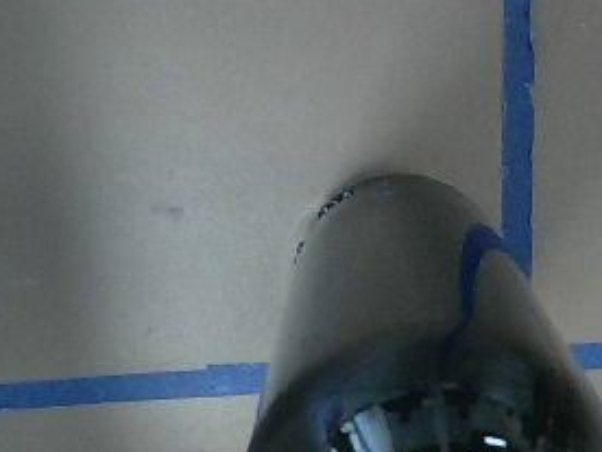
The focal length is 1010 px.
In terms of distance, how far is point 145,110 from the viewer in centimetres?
31.0

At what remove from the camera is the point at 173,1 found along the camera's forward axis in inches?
11.85

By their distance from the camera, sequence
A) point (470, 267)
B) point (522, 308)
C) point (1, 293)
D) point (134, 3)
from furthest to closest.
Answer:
point (1, 293)
point (134, 3)
point (470, 267)
point (522, 308)

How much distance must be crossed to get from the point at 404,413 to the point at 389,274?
0.195 feet

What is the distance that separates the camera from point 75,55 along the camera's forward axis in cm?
30.6

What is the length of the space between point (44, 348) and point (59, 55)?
0.093 metres

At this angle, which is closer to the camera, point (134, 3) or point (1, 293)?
point (134, 3)

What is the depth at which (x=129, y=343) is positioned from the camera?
33.0 centimetres

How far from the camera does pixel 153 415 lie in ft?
1.106

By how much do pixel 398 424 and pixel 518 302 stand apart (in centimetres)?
5.9

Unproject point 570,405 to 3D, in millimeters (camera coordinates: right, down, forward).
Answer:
(48, 31, 173)

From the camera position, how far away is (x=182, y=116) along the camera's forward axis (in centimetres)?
31.0

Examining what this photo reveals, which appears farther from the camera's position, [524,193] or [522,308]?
[524,193]

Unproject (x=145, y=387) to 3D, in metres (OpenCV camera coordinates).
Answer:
(-0.051, 0.053, 0.334)

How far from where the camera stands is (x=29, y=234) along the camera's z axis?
32.2 centimetres

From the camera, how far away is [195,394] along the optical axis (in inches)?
13.17

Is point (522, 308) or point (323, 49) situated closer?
point (522, 308)

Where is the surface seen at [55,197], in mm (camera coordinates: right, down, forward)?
(-75, -8, 318)

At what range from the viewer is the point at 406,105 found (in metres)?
0.307

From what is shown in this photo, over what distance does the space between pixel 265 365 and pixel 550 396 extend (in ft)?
0.557

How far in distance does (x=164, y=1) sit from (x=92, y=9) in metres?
0.021

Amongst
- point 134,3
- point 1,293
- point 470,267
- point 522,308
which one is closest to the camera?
point 522,308

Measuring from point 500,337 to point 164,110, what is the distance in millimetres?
158
